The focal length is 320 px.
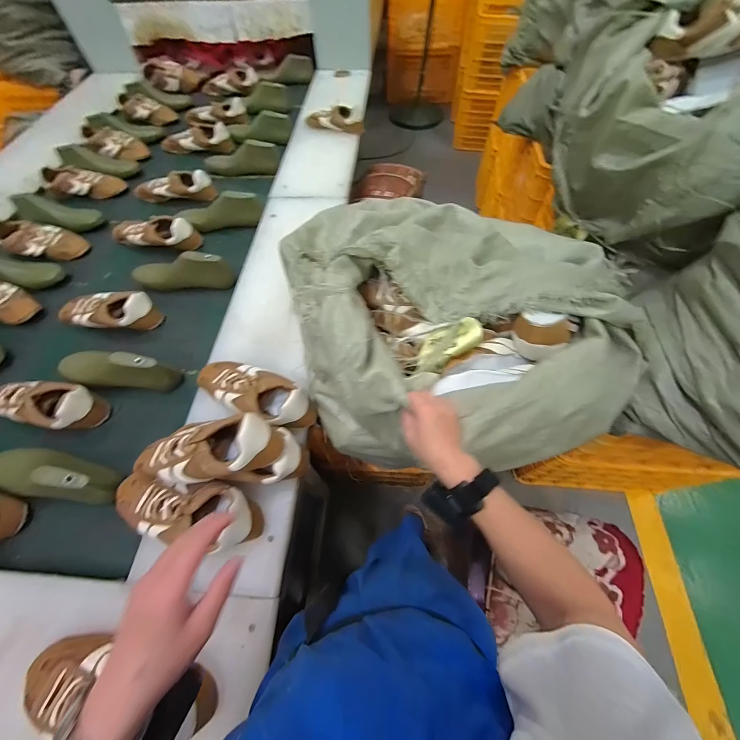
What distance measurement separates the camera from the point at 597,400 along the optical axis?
1.629ft

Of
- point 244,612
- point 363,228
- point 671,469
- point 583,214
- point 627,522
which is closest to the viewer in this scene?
point 244,612

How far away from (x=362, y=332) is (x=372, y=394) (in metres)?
0.099

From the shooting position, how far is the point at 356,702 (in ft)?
0.638

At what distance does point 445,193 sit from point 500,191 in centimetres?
75.2

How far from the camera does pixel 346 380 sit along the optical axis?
0.482 meters

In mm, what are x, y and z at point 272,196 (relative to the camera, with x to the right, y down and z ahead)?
(-309, -551, 1022)

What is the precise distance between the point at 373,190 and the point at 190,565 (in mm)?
1357

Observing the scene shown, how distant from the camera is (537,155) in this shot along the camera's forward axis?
3.835 ft

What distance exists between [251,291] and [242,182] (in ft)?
1.878

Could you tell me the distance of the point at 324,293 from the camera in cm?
54.6

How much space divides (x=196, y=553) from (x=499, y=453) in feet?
1.351

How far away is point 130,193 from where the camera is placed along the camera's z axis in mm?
1154

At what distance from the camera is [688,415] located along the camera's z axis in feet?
1.958

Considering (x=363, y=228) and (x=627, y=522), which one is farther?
(x=627, y=522)

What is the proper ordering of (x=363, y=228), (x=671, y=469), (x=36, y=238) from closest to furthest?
(x=363, y=228), (x=36, y=238), (x=671, y=469)

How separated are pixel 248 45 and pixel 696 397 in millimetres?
2208

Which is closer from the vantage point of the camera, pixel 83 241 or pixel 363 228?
pixel 363 228

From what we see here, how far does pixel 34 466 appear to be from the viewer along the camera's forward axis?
569 millimetres

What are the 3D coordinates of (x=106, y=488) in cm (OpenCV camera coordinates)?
(-51.7, 23.3, 63.0)

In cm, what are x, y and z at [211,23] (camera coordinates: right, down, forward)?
(-69.6, -152.1, 141.1)

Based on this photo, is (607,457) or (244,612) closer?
(244,612)

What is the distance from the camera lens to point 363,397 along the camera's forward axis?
18.76 inches
